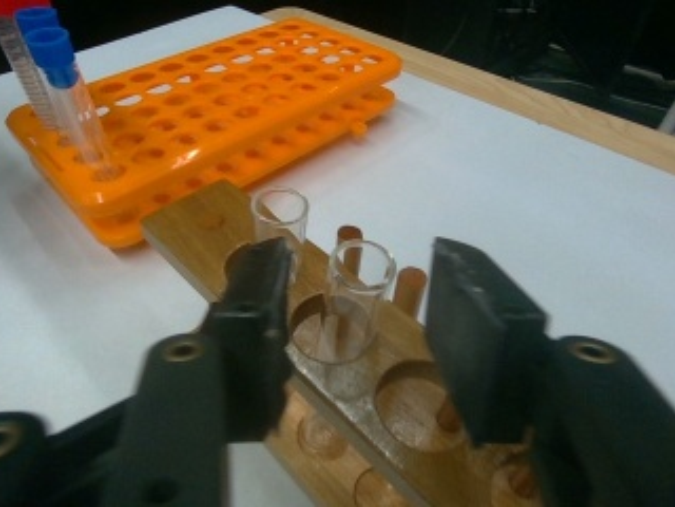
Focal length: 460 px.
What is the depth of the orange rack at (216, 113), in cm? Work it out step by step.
Actual span ≈ 23.7 cm
Edges: (51, 183), (400, 67)
Span in pixels = √((400 - 51)² + (183 - 67)²) = 368 px
Depth = focal length × actual span / span in pixels = 460 × 23.7 / 368 = 29.6 cm
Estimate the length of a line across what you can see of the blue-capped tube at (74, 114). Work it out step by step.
Actual span ≈ 7.0 cm
Edges: (43, 28), (99, 179)
Span in pixels = √((99 - 43)² + (179 - 28)²) = 161 px
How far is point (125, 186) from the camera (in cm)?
22.7
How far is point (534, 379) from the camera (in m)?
0.07
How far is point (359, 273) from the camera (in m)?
0.09
